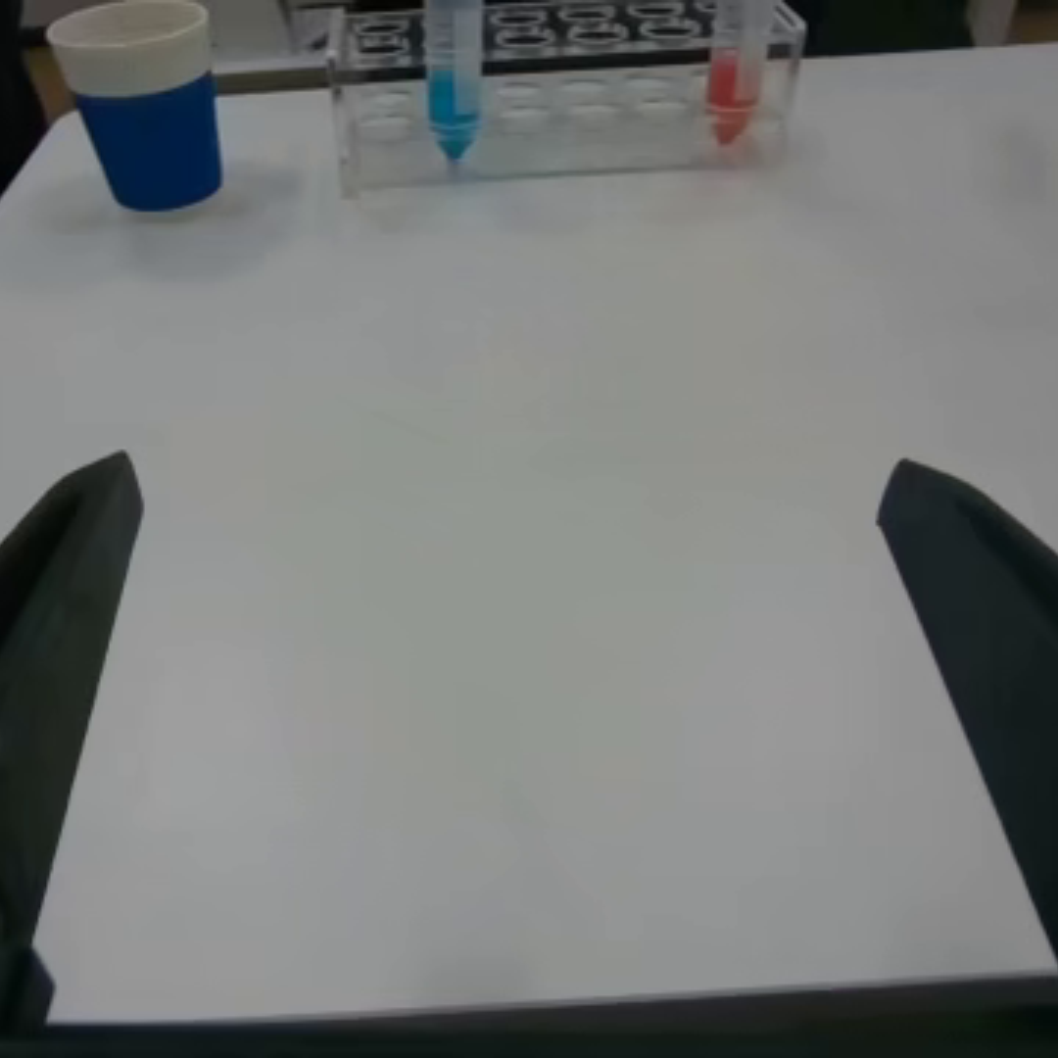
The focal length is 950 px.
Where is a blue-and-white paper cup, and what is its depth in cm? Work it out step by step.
Pixel: (154, 119)
Endpoints: (81, 112), (213, 99)
Apparent size = sqrt((213 - 81)^2 + (112 - 99)^2) = 133 px
Physical size: about 6.4 cm
Distance = focal length * physical size / apparent size = 950 * 6.4 / 133 = 45.7 cm
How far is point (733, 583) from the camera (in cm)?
29.7
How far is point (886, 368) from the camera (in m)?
0.38
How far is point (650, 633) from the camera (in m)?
0.28
